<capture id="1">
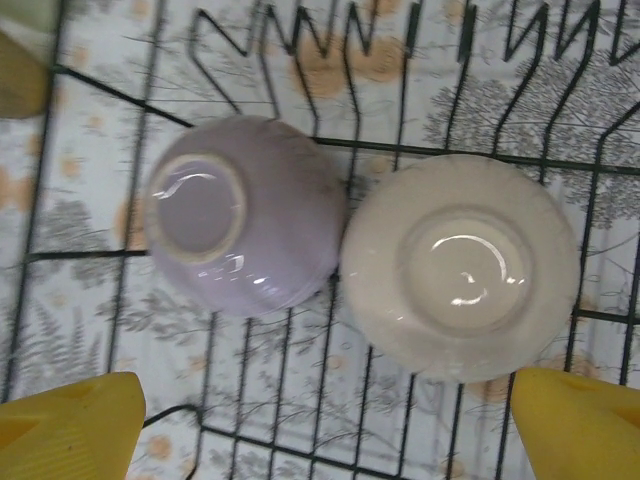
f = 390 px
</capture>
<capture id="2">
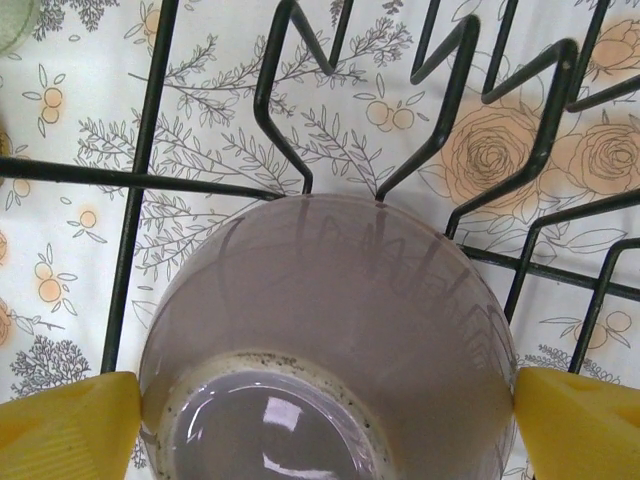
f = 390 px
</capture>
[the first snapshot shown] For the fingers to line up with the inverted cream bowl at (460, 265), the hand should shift five centimetres right.
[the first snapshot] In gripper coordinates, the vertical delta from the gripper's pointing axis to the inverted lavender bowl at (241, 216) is one centimetre up.
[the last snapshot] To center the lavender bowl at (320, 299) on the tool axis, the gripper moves zero centimetres left and three centimetres up.
